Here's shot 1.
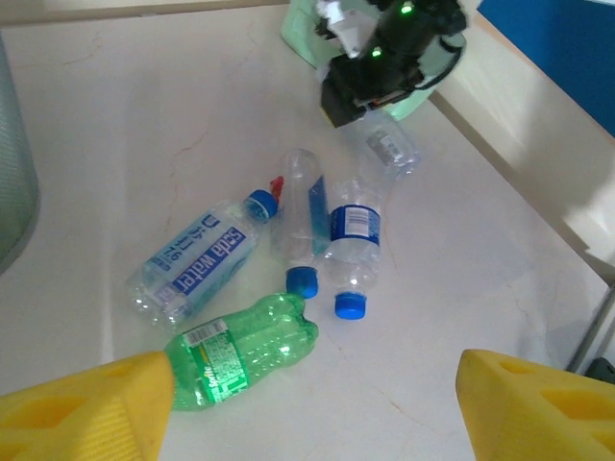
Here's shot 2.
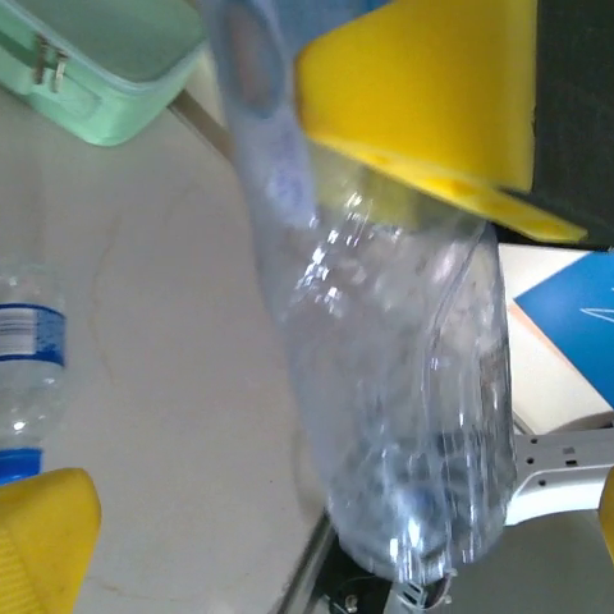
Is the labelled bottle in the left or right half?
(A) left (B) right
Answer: A
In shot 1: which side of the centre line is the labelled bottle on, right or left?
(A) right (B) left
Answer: B
